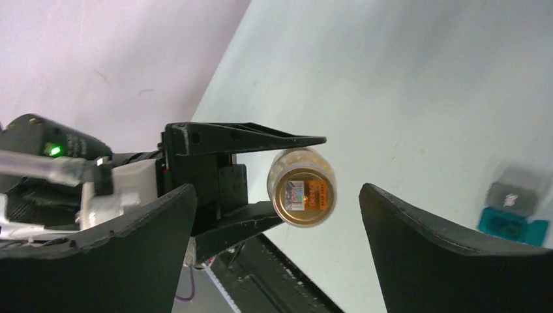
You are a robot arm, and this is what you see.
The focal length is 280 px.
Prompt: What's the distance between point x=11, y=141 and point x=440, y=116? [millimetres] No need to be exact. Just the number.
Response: 437

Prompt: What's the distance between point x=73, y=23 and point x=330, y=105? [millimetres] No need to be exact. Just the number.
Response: 530

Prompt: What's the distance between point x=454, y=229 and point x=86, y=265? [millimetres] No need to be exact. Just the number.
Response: 102

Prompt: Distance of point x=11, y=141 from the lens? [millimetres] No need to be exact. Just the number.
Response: 187

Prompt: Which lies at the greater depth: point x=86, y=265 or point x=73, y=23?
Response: point x=73, y=23

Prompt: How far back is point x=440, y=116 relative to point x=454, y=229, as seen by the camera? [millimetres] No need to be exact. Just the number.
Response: 283

